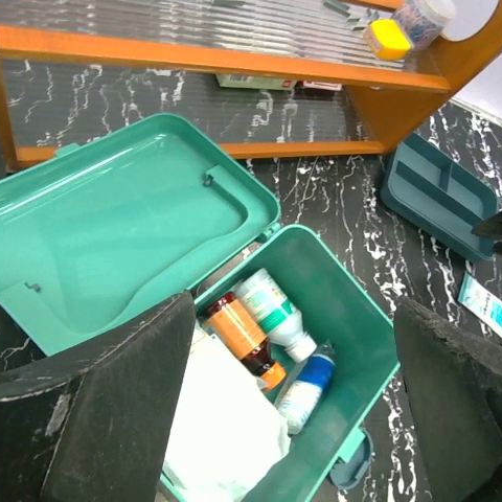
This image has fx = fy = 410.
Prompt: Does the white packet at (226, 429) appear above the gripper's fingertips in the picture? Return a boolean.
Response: False

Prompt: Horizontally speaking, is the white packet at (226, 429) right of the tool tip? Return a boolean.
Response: False

